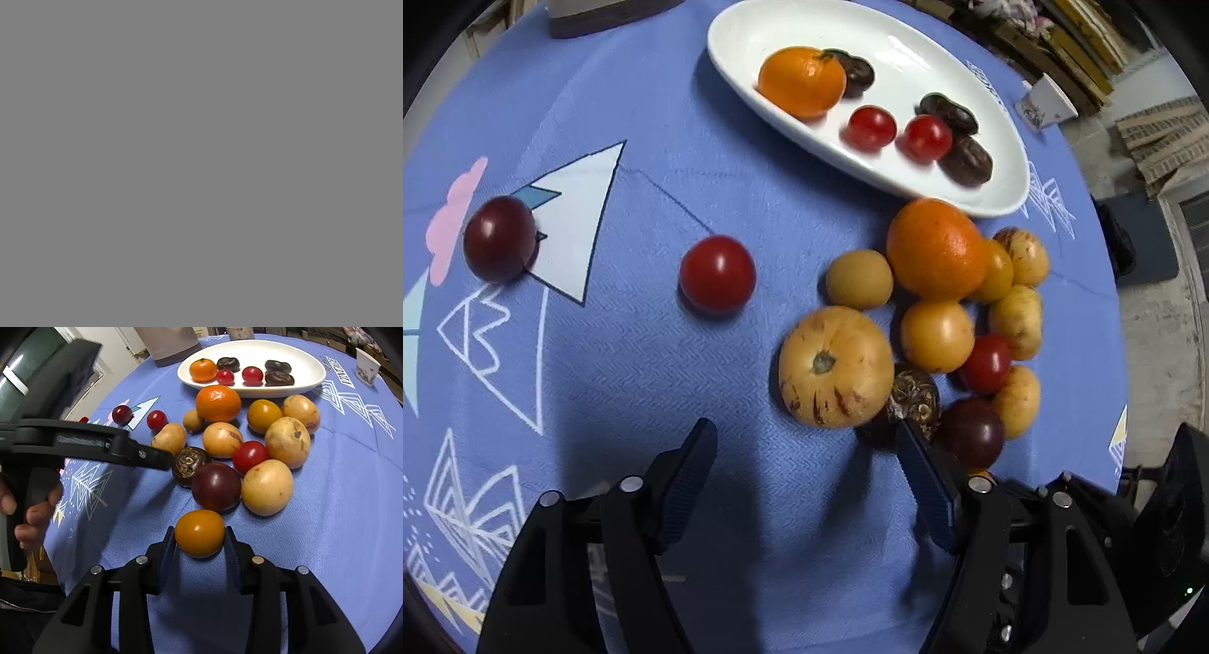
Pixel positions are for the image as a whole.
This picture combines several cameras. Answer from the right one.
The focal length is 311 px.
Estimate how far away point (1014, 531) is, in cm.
6.2
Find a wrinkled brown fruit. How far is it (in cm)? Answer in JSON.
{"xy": [908, 402], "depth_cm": 12.7}
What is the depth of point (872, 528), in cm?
13.7
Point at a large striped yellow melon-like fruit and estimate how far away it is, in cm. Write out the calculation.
Pixel: (836, 366)
Edges: (836, 306), (836, 428)
Size in pixels = 428 − 306 = 122 px
Real size ≈ 4.5 cm
Depth = focal length × real size / size in pixels = 311 × 4.5 / 122 = 11.5 cm
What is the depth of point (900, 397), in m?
0.127
